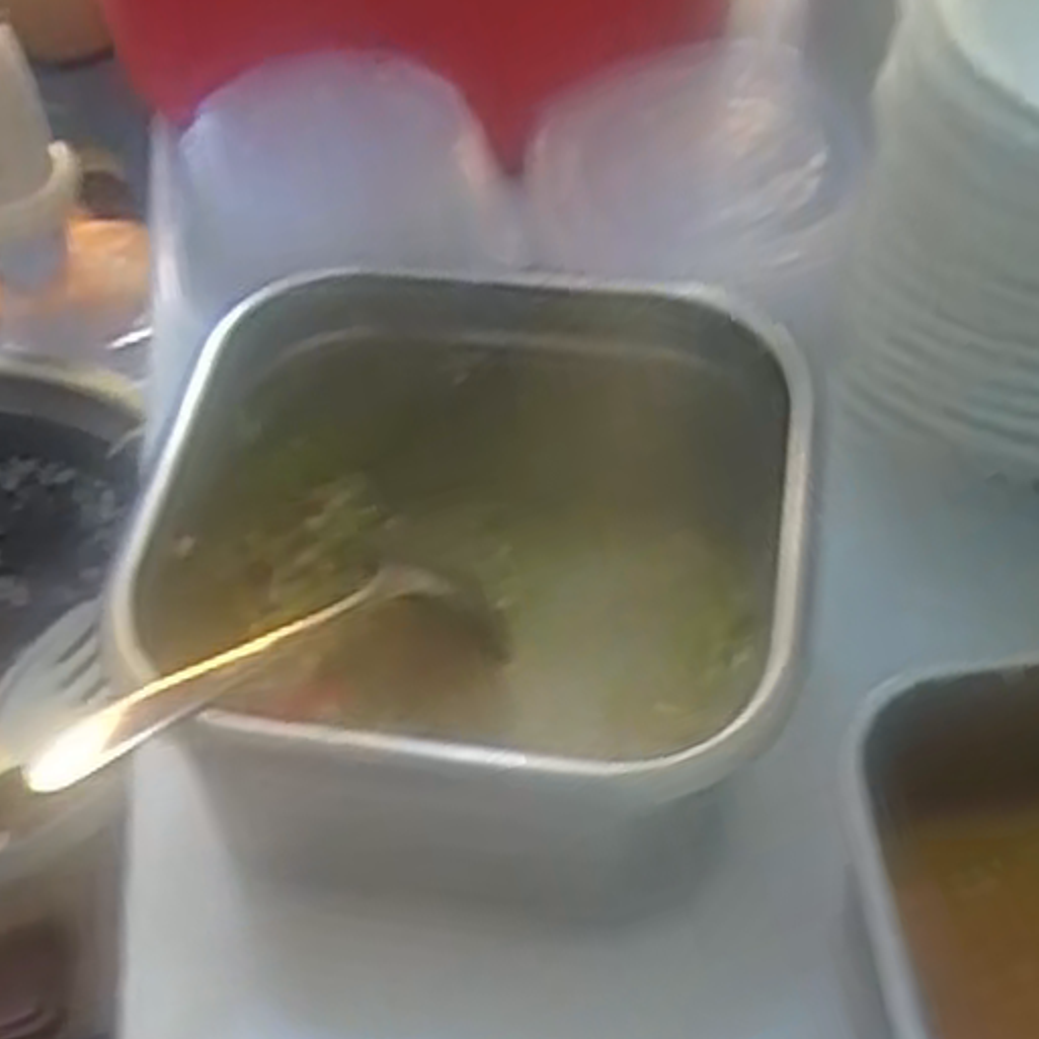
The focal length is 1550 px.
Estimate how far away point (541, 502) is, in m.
0.416
